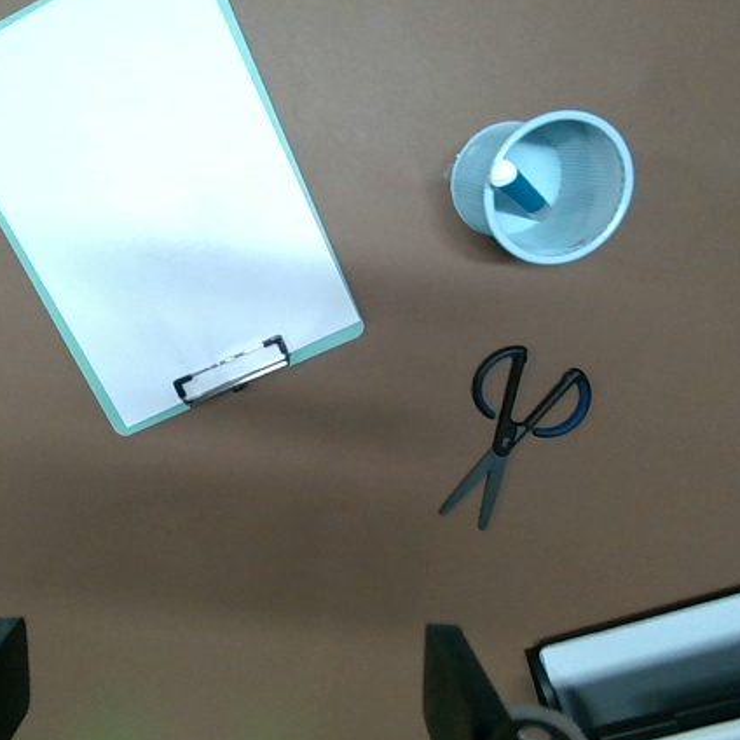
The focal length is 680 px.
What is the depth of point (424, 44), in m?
0.468
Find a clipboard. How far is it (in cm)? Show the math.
Position in the image: (107, 116)
Endpoints: (13, 246), (281, 130)
Span in the image = √((281 - 13)² + (246 - 130)²) = 292 px
Physical span ≈ 22.0 cm
Distance = focal length · physical span / span in the image = 680 · 22.0 / 292 = 51.2 cm
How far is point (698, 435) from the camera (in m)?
0.558
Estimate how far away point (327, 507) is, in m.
0.584
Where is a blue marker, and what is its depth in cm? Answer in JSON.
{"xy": [507, 177], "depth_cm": 38.4}
